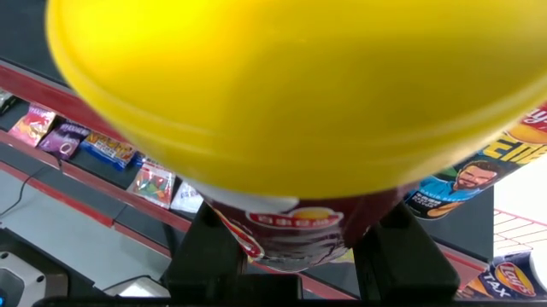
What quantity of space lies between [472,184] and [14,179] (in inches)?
64.28

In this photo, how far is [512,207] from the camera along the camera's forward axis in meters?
0.485

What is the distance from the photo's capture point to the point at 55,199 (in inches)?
47.23

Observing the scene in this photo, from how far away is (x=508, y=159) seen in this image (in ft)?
0.603

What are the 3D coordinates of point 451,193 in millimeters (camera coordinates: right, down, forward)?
(152, 34, 235)

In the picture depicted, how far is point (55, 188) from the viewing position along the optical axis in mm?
1168

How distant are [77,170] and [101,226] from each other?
47.0 cm

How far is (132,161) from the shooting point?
0.768m

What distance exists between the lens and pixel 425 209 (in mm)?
269

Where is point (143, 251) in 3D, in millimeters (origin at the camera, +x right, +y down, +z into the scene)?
(-494, 387, 1104)

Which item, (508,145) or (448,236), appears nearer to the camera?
(508,145)

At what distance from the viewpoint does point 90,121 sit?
0.377m

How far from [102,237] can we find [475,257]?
1241 millimetres

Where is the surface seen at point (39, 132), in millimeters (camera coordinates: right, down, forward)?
(-665, -60, 819)

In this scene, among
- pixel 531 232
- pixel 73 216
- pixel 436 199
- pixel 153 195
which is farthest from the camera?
pixel 73 216

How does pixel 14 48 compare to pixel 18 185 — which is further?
pixel 18 185

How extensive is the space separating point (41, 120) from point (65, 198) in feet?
1.527

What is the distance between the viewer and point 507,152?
7.08 inches

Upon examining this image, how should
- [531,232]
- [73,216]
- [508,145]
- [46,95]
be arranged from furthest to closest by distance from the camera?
[73,216], [531,232], [46,95], [508,145]

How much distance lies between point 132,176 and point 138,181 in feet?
0.086

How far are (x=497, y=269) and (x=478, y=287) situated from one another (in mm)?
61

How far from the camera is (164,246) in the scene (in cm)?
105.2
